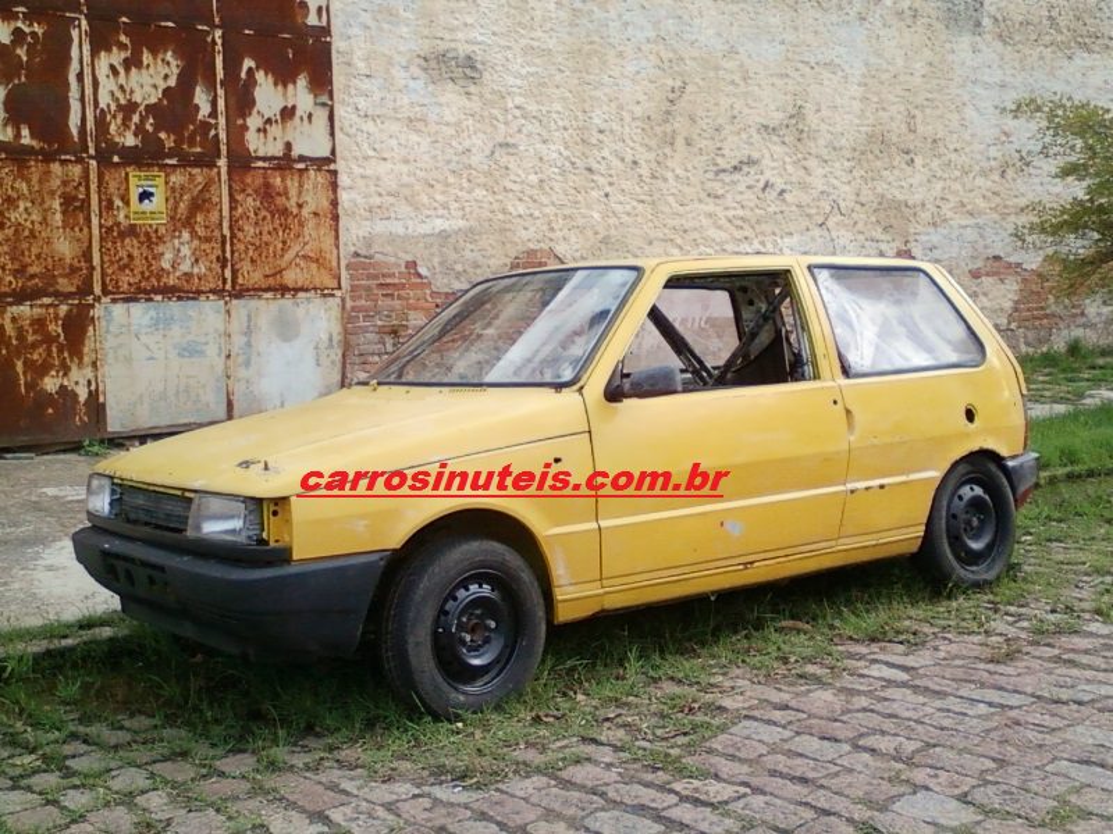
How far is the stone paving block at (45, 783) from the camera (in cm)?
393.6
